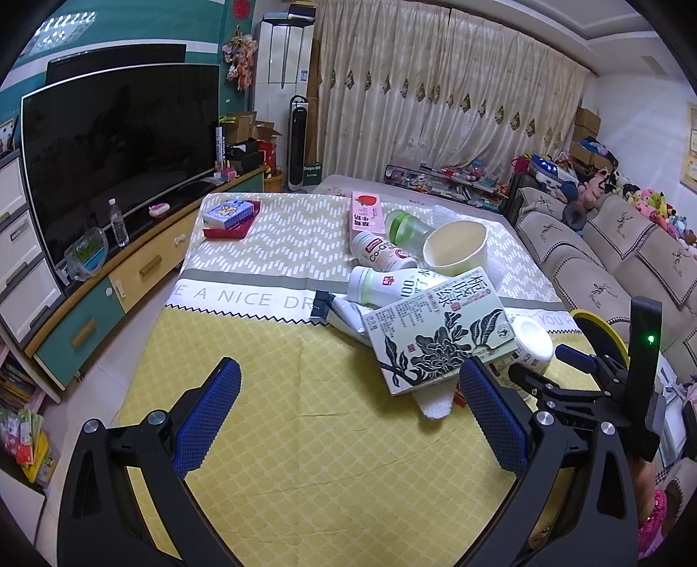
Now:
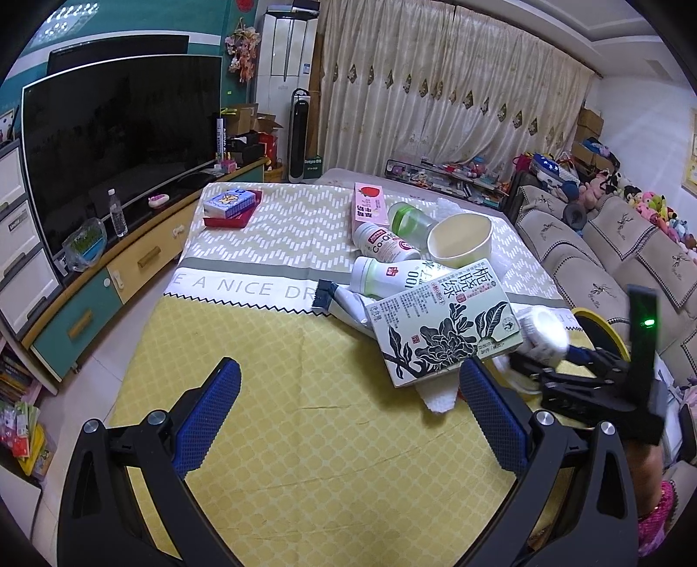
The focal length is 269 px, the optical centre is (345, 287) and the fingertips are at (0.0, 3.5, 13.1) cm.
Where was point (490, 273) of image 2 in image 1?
[484, 281]
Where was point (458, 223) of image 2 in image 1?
[453, 231]
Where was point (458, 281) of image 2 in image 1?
[452, 290]
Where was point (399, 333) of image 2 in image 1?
[395, 342]
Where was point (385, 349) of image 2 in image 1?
[381, 358]
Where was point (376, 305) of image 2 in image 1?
[372, 314]
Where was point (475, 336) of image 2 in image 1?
[470, 344]
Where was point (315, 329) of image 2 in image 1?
[313, 339]
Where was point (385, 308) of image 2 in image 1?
[381, 317]
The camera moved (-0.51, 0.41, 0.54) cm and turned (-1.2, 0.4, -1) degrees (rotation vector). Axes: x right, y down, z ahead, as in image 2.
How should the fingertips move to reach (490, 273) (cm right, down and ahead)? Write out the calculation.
Same point in image 1: (484, 281)
Lens distortion: too large to triangulate
Depth by eye ≈ 21.0 cm
Right of the camera ≈ 12.6 cm
Down from the camera ≈ -1.2 cm
From the fingertips = (right, down, depth) - fingertips = (12.6, -1.2, 21.0) - (0.0, 3.5, 13.1) = (12.6, -4.7, 7.9) cm
Between the fingers? no
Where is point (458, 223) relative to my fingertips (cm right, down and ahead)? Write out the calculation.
Same point in image 1: (453, 231)
Lens distortion: small
Without the rotation = (453, 231) rotated by (1.2, -0.4, 1) degrees = (452, 227)
Parallax in x = 452 - 458 = -6 px, too small to triangulate
Depth by eye ≈ 28.7 cm
Right of the camera ≈ 13.1 cm
Down from the camera ≈ -7.4 cm
From the fingertips = (right, down, depth) - fingertips = (13.1, -7.4, 28.7) - (0.0, 3.5, 13.1) = (13.1, -10.9, 15.6) cm
Between the fingers? no
